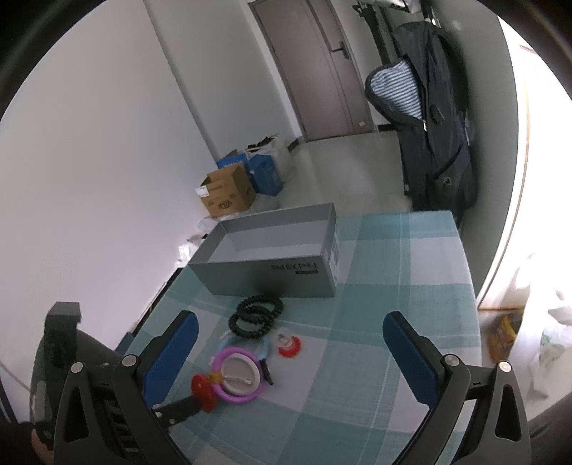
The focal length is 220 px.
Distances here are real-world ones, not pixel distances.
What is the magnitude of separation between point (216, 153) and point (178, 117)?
40.1 cm

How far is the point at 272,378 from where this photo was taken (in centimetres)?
18.2

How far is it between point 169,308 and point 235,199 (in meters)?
0.927

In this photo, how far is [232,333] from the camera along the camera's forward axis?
0.222 meters

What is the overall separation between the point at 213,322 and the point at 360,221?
0.253 metres

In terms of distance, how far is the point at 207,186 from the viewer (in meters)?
1.113

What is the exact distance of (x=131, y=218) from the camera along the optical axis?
867 mm

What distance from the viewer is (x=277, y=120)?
6.685 ft

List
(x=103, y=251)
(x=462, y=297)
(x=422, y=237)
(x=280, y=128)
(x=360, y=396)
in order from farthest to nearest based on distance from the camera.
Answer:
(x=280, y=128) → (x=103, y=251) → (x=422, y=237) → (x=462, y=297) → (x=360, y=396)

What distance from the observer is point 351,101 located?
192.2 cm

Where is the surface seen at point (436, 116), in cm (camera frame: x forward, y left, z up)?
(29.3, -27.3, 24.8)

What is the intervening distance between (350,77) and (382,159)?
1.140 m

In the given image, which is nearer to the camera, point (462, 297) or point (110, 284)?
point (462, 297)

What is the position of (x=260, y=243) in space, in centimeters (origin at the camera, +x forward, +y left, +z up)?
(34.1, 4.7, 0.7)

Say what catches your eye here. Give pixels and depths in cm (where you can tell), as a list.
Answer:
- dark jacket (433, 118): 30.4 cm
- cardboard box (227, 191): 112.4 cm
- purple bangle (236, 374)
- bracelets (256, 317)
- open grey box (272, 261): 21.9 cm

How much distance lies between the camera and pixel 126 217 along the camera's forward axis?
0.842 meters

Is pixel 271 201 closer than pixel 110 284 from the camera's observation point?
No

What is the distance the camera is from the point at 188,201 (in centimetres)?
116.7
